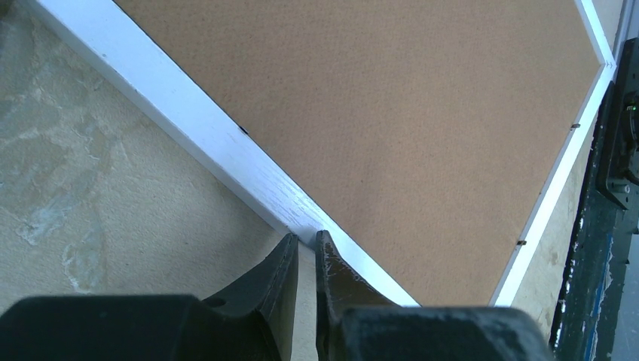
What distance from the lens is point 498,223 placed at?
232 millimetres

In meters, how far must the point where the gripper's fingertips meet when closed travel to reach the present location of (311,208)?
0.014

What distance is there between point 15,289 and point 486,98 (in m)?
0.268

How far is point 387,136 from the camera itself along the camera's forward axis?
181 millimetres

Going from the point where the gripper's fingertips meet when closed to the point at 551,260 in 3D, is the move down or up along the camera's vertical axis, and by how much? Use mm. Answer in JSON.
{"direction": "down", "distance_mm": 49}

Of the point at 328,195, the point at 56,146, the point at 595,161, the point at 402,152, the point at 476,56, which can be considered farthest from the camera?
the point at 595,161

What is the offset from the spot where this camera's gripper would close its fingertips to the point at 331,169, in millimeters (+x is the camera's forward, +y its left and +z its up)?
(15, -11, 32)

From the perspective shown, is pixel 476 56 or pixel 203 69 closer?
pixel 203 69

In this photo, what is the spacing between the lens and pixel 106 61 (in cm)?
11.4

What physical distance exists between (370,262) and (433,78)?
11.8 cm

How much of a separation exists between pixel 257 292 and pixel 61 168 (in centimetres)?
10.2

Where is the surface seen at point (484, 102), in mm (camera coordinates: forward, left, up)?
(222, -110, 56)

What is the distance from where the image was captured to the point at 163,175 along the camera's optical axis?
141mm

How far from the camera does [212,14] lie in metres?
0.135

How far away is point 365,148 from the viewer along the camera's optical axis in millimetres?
173

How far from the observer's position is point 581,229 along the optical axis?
0.333 meters

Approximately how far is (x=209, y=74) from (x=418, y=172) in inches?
4.93

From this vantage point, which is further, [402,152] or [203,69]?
[402,152]

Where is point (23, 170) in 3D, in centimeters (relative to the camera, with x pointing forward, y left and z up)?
(11.8, 11.1, 0.5)

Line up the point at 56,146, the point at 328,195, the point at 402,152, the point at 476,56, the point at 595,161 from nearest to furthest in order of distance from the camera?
1. the point at 56,146
2. the point at 328,195
3. the point at 402,152
4. the point at 476,56
5. the point at 595,161

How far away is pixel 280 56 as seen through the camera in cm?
15.0

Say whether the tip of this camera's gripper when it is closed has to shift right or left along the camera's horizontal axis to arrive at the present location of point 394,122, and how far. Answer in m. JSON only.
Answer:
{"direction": "right", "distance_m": 0.047}

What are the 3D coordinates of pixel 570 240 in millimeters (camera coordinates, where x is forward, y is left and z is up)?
(325, -249, -57)

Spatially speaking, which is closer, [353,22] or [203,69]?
[203,69]

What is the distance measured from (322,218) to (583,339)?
348mm

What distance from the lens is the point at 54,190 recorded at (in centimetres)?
12.3

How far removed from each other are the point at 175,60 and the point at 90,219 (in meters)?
0.072
